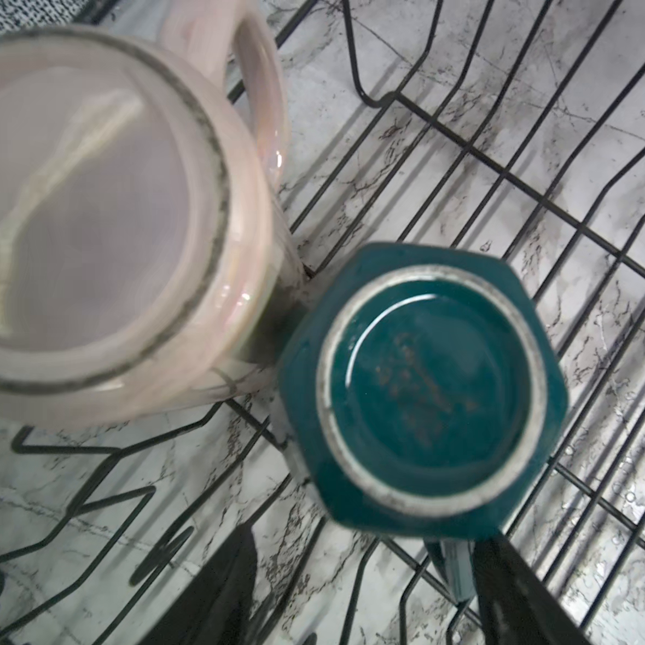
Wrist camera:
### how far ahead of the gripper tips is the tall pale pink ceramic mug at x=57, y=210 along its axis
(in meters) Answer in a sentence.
For the fingertips to be even with the tall pale pink ceramic mug at x=57, y=210, the arm must advance 0.013 meters.

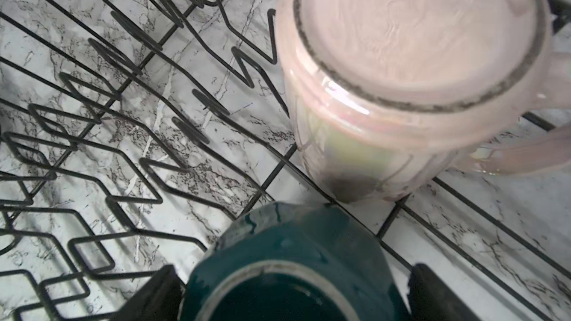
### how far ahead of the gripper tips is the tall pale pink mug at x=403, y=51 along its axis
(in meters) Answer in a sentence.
For the fingertips to be even with the tall pale pink mug at x=403, y=51, the arm must advance 0.018 meters.

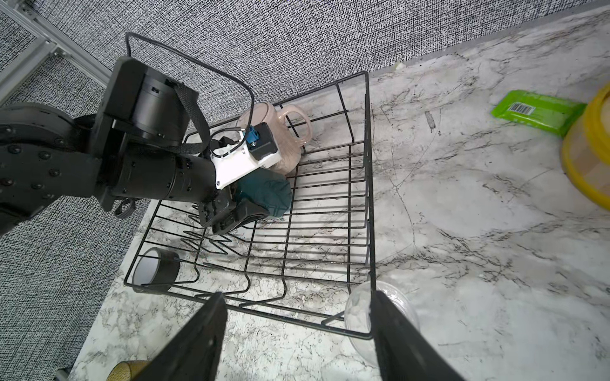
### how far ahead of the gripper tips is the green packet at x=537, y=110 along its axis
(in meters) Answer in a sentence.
For the fingertips to be even with the green packet at x=537, y=110, the arm must advance 0.246 meters.

